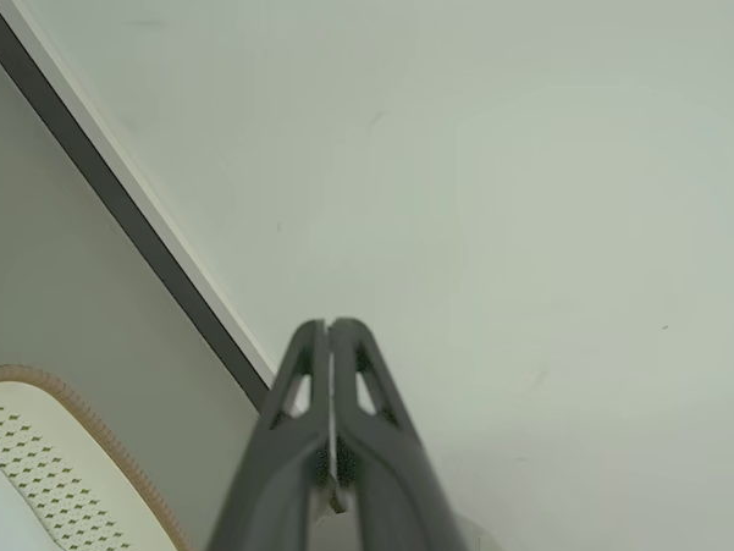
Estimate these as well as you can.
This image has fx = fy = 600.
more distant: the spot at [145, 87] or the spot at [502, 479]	The spot at [502, 479].
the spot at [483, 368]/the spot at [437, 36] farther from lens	The spot at [483, 368].
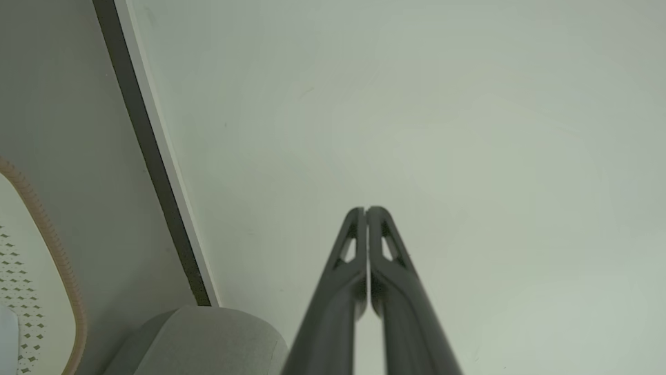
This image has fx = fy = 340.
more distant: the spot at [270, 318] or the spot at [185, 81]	The spot at [270, 318].
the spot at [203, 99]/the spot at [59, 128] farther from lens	The spot at [203, 99].
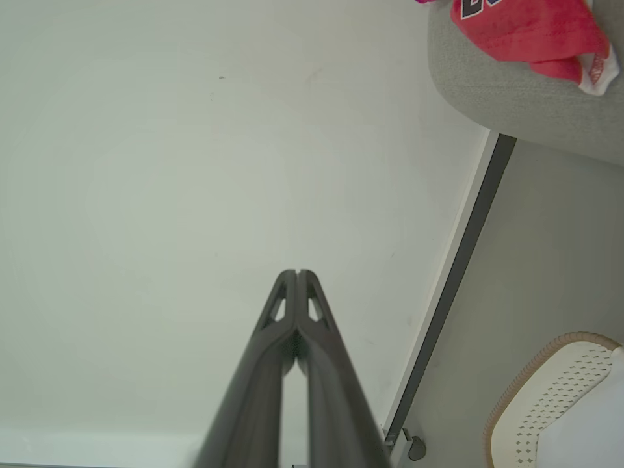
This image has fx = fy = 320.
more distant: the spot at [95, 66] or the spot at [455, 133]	The spot at [455, 133].
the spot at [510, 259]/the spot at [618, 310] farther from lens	The spot at [510, 259].
